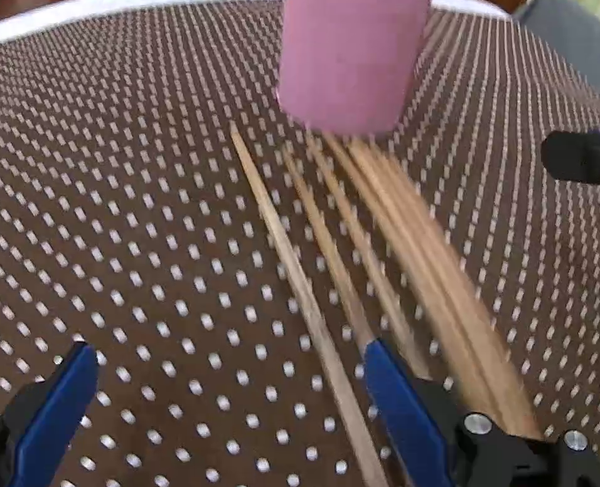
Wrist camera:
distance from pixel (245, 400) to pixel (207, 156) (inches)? roughly 5 inches
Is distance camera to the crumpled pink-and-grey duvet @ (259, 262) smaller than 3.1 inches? not in this picture
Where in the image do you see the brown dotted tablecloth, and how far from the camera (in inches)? (69, 230), 6 inches
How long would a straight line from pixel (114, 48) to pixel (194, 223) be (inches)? roughly 8 inches
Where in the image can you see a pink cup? (351, 35)
